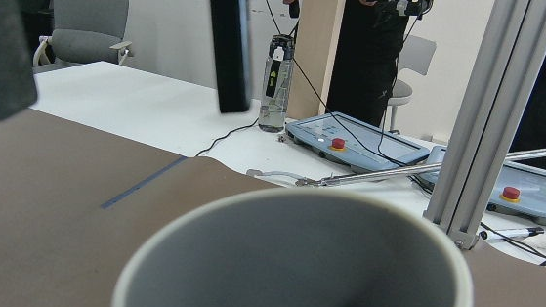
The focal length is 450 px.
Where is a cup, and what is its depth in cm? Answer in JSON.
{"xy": [279, 296], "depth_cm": 15.7}
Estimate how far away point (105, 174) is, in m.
0.65
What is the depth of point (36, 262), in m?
0.46
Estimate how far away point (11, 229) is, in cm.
50.4
